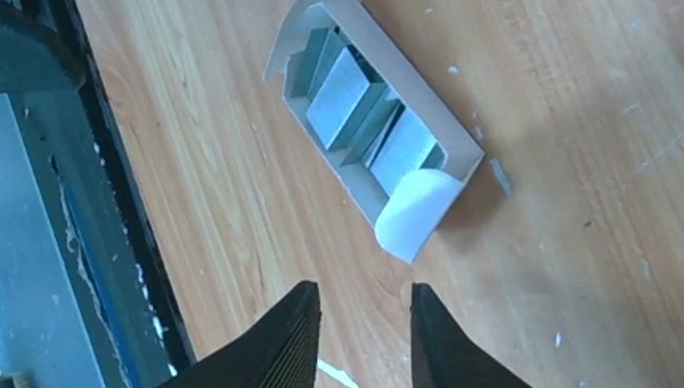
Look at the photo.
The camera's distance to pixel (86, 232) comes out to 404 mm.
Pixel (222, 225) is farther from the camera than pixel (475, 10) by 121 mm.
The distance from the camera to pixel (582, 366) is 144 mm.
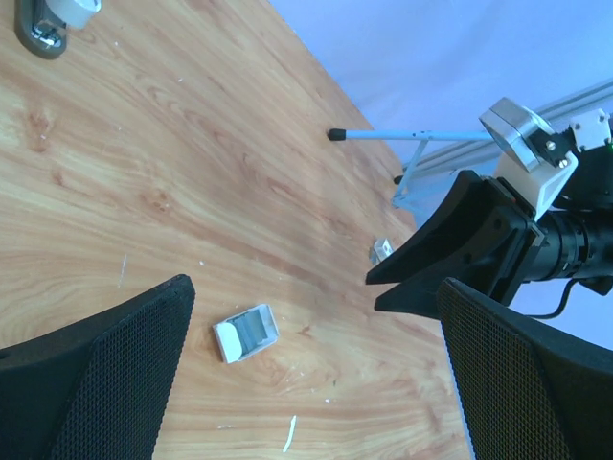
The camera's distance to pixel (304, 331) comes out to 416 mm.
Pixel (535, 97) is farther from the camera than pixel (513, 368) by 771 mm.
The distance from the camera to pixel (301, 322) is 416 mm.
